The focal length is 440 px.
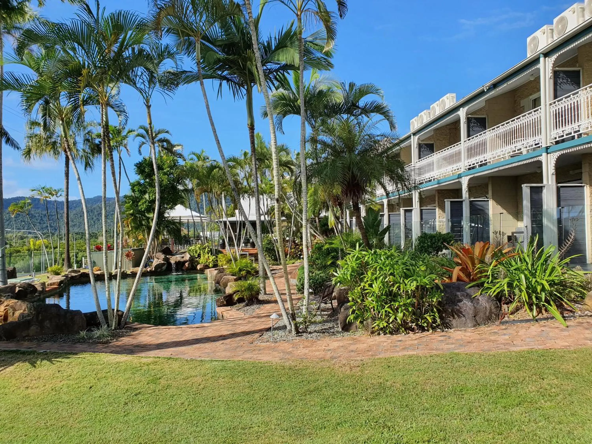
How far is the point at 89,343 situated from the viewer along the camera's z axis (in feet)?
26.4

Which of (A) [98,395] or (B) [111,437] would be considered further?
(A) [98,395]

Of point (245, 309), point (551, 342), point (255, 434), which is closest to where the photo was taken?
point (255, 434)

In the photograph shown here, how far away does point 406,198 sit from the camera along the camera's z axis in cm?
2567

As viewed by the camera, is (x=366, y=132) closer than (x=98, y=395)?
No

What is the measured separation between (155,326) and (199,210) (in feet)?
68.4

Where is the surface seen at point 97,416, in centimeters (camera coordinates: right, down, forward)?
(-195, 191, 435)

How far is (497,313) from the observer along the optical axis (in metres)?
6.77

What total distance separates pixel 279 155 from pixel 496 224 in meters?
10.3

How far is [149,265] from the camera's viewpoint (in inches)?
991

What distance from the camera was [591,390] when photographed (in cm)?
387

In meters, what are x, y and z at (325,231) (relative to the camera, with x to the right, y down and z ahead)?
(2.05, 0.67, 30.28)

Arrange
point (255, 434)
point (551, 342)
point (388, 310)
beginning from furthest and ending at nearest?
point (388, 310), point (551, 342), point (255, 434)

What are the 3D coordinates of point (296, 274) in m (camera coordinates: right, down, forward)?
(0.02, 1.84, 15.53)

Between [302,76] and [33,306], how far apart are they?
6882 mm

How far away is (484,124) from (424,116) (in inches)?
133

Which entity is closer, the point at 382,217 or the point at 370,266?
the point at 370,266

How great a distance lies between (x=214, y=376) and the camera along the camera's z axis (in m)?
5.18

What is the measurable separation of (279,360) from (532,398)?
9.89 ft

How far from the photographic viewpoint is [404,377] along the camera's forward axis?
4598 millimetres

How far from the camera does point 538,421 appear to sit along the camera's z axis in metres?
3.41

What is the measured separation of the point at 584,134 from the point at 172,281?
55.9 ft

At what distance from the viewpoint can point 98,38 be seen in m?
8.22
